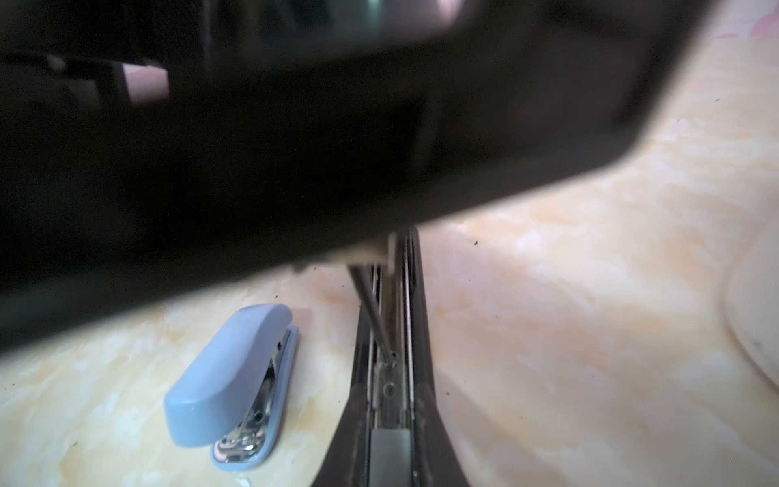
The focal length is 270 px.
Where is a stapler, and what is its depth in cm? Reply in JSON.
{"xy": [225, 401], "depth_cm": 9.4}
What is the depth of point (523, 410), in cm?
10.6
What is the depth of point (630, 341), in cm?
11.5
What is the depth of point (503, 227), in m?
0.174
